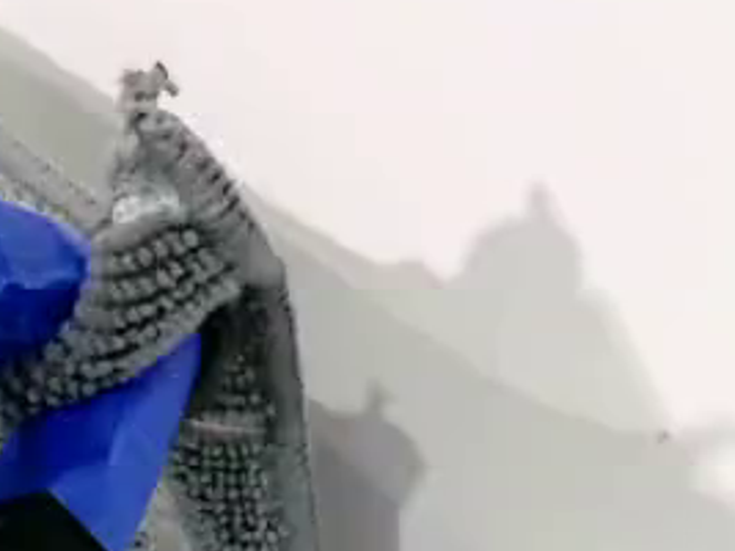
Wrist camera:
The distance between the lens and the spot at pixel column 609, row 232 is 6 inches.
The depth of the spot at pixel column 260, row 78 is 7 inches.
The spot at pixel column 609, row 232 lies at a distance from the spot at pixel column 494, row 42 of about 1 inch.
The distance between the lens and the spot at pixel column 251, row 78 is 7 inches.
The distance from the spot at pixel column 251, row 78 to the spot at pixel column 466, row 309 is 2 inches.
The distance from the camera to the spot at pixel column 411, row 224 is 7 inches.
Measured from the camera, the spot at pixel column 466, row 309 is 7 inches away.
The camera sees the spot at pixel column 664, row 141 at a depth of 6 inches.
